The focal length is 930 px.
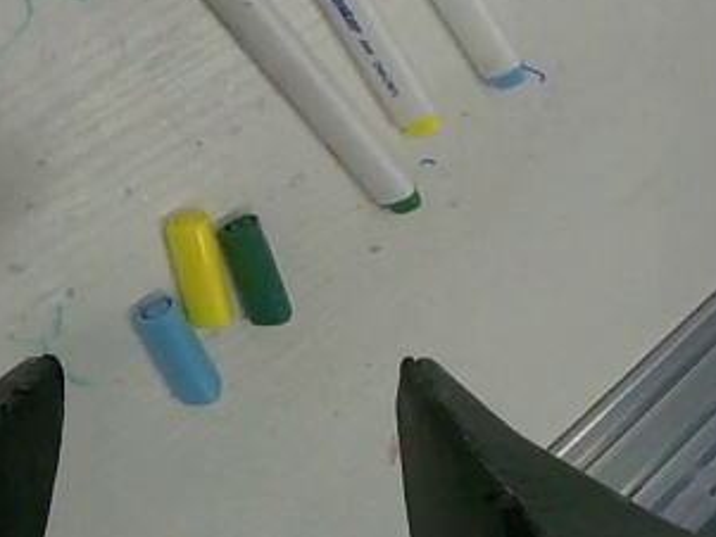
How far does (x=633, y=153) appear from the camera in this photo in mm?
337

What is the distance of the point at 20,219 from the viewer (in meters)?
0.223

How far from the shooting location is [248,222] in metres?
0.252

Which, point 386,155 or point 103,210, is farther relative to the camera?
point 386,155

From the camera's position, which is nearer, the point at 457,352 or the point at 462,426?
the point at 462,426

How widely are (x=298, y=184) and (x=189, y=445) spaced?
0.081m

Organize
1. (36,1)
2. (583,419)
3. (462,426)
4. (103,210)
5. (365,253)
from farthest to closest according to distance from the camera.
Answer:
(583,419) → (365,253) → (103,210) → (36,1) → (462,426)

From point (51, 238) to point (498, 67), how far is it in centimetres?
14.3

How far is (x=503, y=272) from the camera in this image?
0.316 metres

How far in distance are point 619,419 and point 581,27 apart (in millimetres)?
151

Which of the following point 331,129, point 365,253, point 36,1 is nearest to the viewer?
point 36,1

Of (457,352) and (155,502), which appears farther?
(457,352)

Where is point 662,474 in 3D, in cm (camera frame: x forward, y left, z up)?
(38.9, -12.3, -8.3)

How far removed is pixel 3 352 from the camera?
22.9 centimetres

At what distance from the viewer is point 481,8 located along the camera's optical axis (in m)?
0.276

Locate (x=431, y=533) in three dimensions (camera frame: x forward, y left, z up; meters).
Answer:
(0.127, -0.010, -0.035)

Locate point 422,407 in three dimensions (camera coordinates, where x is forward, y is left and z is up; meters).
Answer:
(0.132, -0.009, -0.019)

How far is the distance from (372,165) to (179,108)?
0.058 meters

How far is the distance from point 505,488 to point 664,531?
16mm

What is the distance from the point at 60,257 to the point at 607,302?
0.206 metres

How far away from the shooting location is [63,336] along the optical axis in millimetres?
237

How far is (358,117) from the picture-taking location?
0.259 m

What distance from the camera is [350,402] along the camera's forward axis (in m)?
0.295
